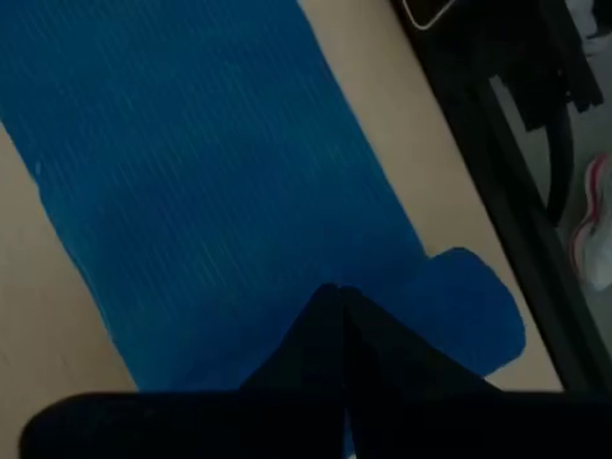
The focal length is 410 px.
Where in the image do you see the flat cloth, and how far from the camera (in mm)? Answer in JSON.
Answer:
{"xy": [274, 276], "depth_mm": 131}

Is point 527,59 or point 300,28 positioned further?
point 300,28

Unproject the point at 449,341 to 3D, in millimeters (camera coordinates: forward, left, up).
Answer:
(135, -47, -37)

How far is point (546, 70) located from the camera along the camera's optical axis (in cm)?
11.1

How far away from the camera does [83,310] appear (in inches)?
4.88

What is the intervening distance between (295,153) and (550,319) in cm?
10.5

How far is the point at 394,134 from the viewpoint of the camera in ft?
0.452

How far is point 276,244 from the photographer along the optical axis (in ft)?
0.432

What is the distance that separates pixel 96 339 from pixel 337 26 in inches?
4.94

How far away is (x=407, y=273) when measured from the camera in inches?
5.36

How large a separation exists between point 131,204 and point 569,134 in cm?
13.2

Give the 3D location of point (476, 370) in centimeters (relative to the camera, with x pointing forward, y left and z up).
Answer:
(13.5, -5.6, -4.6)

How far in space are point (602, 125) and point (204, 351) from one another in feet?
3.770

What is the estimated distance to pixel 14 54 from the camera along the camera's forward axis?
0.406 feet

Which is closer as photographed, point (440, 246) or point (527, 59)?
point (527, 59)

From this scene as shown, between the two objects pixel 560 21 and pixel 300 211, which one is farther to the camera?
pixel 300 211

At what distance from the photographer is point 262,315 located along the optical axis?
0.424ft

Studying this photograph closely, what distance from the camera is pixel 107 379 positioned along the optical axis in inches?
4.89
